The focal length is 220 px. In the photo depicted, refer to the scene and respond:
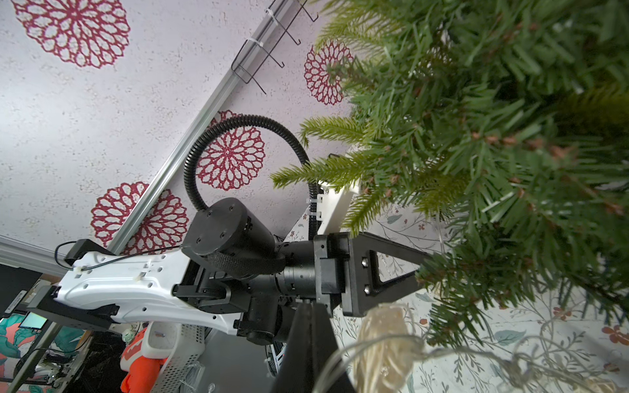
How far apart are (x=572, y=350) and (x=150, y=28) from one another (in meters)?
0.824

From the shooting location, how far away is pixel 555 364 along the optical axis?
0.755 ft

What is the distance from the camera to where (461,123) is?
0.392ft

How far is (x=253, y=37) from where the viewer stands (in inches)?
21.19

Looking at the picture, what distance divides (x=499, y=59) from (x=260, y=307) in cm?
44.0

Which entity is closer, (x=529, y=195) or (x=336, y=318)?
(x=529, y=195)

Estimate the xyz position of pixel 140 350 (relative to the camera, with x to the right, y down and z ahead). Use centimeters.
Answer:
(-48.7, 41.9, 62.1)

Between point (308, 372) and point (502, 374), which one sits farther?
point (502, 374)

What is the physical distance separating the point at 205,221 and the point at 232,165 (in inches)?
18.32

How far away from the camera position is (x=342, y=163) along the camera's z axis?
17.1 cm

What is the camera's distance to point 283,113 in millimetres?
650

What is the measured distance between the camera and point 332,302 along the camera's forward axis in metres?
0.189

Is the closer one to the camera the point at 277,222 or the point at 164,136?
the point at 164,136

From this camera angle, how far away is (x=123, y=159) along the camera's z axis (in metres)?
0.528

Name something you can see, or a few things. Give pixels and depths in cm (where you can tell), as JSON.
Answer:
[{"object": "blurred cream ball", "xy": [385, 344]}, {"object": "tree", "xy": [493, 153], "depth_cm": 11.4}]

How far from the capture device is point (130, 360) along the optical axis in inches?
24.47

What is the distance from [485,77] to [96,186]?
2.396 ft

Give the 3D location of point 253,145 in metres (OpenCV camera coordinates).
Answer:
(-0.173, -0.130, 0.645)
